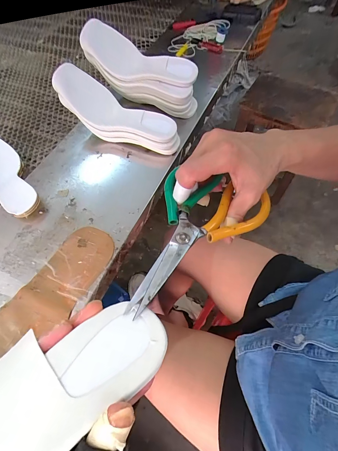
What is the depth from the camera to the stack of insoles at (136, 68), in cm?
45.9
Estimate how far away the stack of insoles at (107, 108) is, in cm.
43.4
